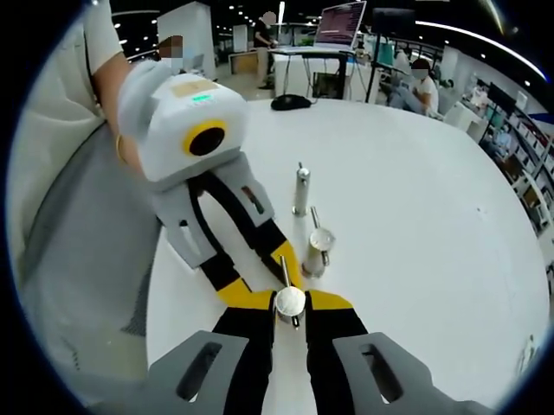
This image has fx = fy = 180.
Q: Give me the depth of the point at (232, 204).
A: 137 millimetres
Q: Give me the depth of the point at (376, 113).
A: 461 millimetres
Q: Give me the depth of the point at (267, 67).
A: 2744 millimetres
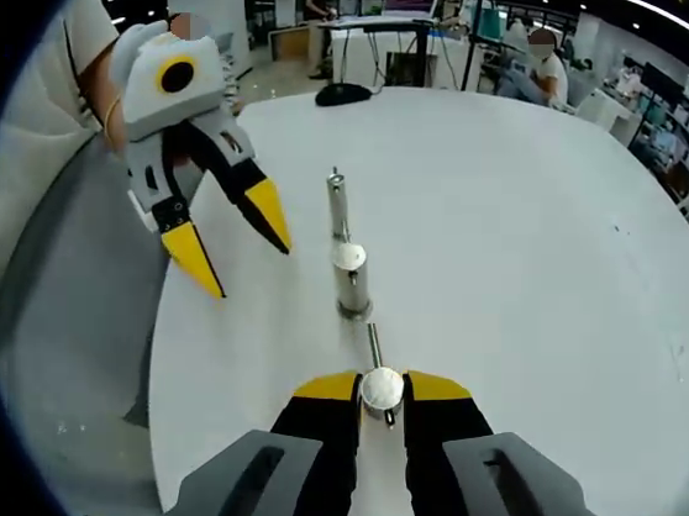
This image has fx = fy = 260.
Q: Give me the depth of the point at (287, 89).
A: 2710 millimetres
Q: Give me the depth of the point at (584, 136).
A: 419 millimetres
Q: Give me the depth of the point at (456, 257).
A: 217 millimetres
